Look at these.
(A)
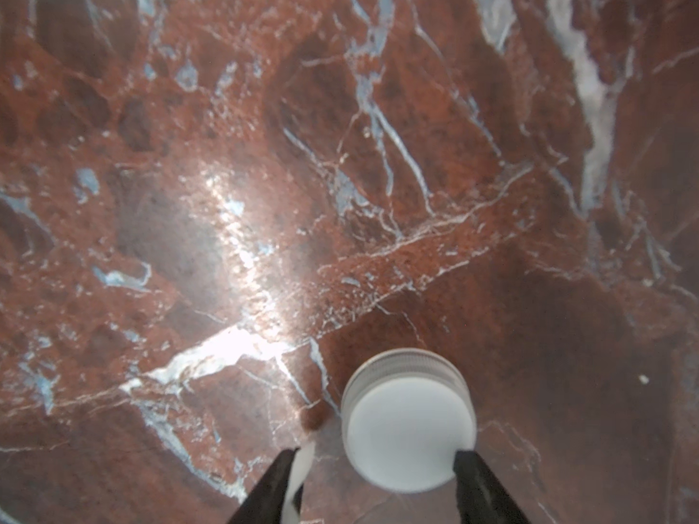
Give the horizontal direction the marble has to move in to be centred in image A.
Right
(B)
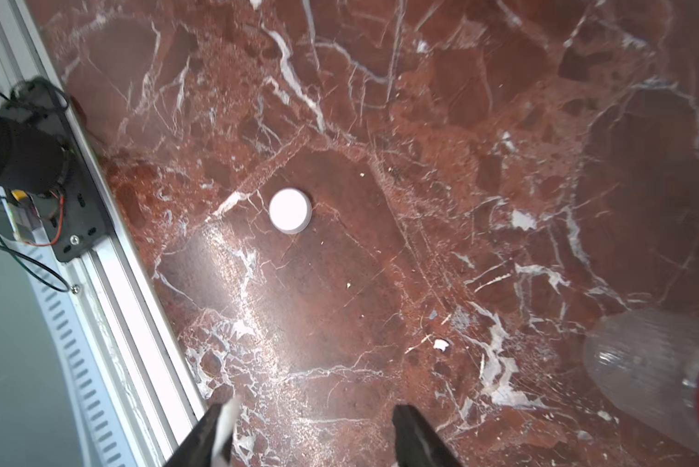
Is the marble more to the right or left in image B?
Right
